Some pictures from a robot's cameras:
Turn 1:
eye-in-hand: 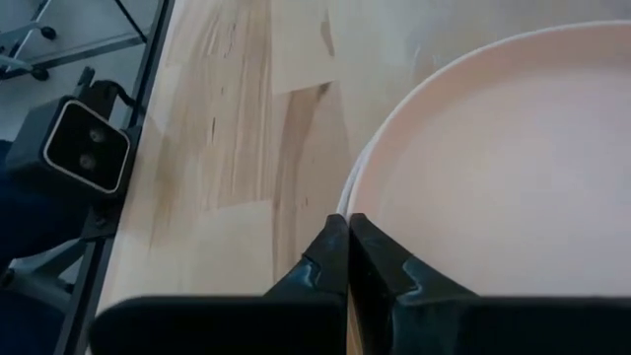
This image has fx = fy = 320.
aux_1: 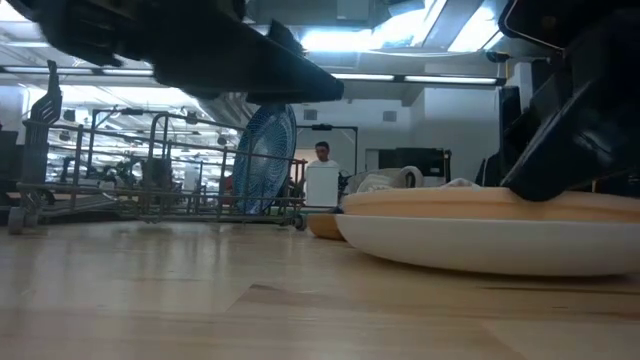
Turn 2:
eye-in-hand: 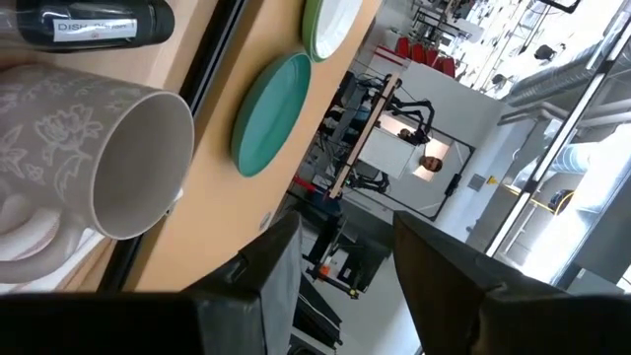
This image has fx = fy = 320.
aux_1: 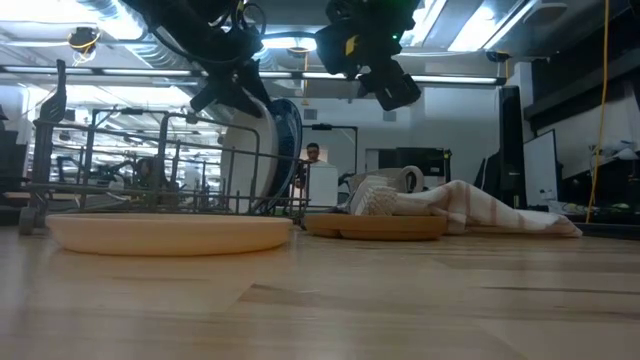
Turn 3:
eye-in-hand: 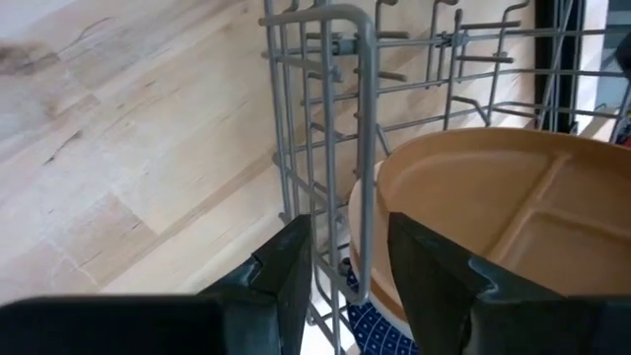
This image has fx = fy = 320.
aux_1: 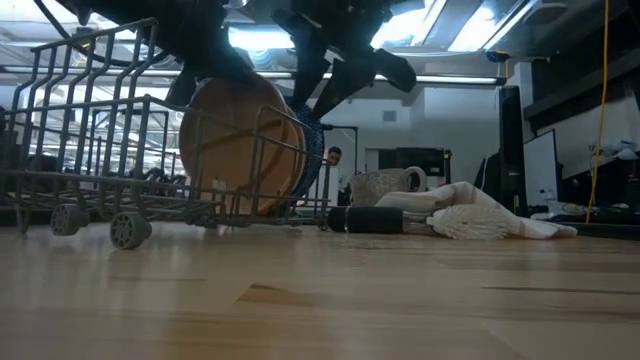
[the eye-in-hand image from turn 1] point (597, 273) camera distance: 11 centimetres
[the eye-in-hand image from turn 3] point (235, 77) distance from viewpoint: 21 centimetres
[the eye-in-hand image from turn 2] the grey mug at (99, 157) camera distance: 17 centimetres
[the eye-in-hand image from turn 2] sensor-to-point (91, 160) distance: 17 centimetres
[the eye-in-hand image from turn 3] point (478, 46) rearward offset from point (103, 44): 18 centimetres
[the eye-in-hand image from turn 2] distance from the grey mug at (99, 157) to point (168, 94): 6 centimetres
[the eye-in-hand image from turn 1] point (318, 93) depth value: 20 centimetres
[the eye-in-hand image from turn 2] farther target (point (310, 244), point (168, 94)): Point (310, 244)
